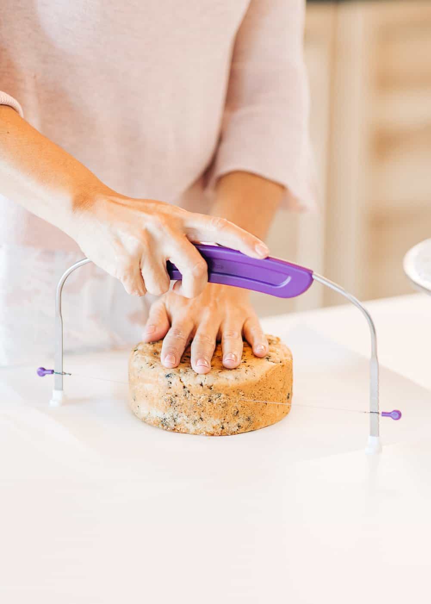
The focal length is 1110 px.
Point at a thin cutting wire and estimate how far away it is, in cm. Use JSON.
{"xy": [247, 400], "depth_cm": 105.5}
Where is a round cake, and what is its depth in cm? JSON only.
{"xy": [210, 391], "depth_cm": 104.8}
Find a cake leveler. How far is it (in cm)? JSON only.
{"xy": [252, 280], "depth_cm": 101.4}
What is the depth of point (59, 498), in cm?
94.1
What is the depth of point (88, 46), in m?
1.183
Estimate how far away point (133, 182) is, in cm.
130.3
